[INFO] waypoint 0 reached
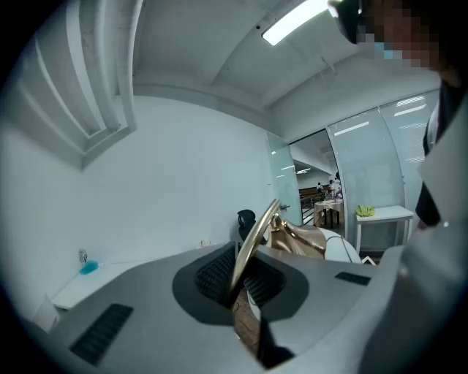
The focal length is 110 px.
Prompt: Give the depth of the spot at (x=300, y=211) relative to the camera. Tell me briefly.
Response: Estimated at 2.09 metres.

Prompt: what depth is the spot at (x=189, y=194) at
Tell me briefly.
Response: Estimated at 1.03 metres.

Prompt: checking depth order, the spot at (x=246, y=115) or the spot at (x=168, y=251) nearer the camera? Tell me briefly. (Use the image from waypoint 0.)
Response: The spot at (x=168, y=251).

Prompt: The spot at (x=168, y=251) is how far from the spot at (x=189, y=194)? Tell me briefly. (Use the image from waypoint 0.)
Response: Roughly 0.57 metres.

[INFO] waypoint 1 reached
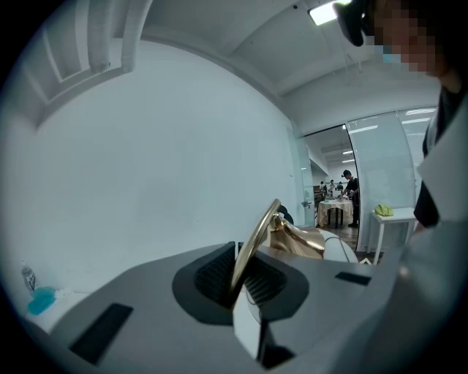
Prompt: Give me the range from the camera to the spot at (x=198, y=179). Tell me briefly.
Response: Approximately 0.60 metres.

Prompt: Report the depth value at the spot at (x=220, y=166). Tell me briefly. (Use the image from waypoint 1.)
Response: The depth is 0.70 metres.

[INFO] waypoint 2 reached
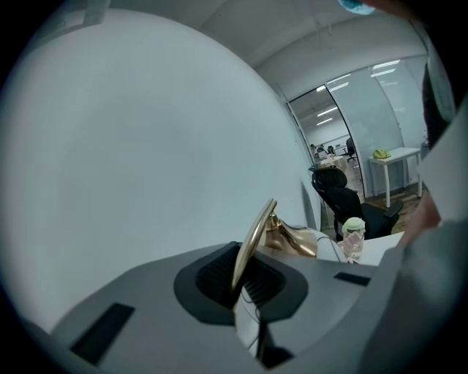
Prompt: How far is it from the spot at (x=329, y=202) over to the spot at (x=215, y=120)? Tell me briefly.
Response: My estimate is 0.92 metres.

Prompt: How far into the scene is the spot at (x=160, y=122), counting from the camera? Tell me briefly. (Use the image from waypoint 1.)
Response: I'd estimate 0.48 metres.

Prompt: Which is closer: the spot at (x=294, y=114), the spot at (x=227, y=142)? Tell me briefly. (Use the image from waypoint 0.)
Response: Going with the spot at (x=227, y=142).

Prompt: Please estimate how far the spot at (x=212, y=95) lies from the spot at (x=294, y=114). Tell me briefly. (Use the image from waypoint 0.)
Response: Just about 1.77 metres.

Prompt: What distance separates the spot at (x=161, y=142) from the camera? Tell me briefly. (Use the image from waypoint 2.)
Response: About 0.17 metres.

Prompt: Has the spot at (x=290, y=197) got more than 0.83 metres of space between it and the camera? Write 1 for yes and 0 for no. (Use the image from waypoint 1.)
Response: 1

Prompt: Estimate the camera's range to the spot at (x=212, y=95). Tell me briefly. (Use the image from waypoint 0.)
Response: 1.53 metres, roughly.

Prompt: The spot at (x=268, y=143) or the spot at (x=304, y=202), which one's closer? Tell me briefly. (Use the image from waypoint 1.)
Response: Going with the spot at (x=268, y=143).

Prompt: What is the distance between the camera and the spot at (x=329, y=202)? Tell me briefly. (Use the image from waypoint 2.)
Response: I'd estimate 0.67 metres.

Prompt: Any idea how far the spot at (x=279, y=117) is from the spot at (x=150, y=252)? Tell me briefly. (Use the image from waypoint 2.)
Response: I get 1.27 metres.

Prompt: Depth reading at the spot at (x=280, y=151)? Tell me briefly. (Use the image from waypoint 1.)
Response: Depth: 1.26 metres.

